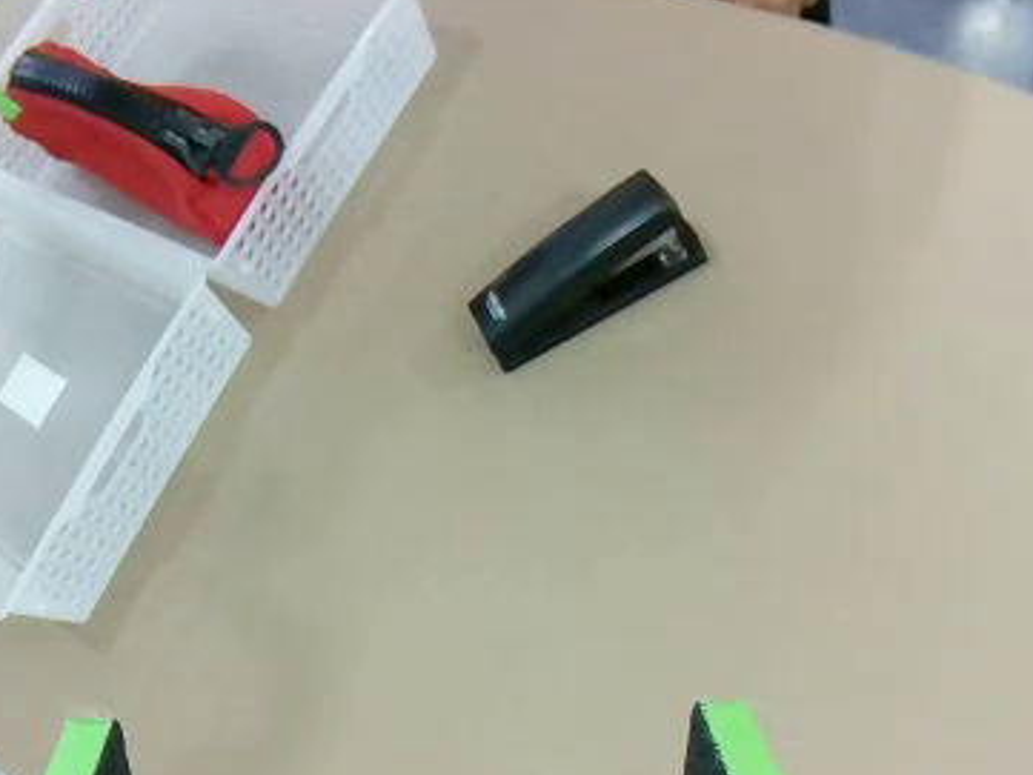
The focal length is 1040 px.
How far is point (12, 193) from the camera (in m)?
0.622
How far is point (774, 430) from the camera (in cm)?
46.4
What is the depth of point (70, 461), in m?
0.617
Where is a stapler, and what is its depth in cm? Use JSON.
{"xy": [590, 267], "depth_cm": 47.9}
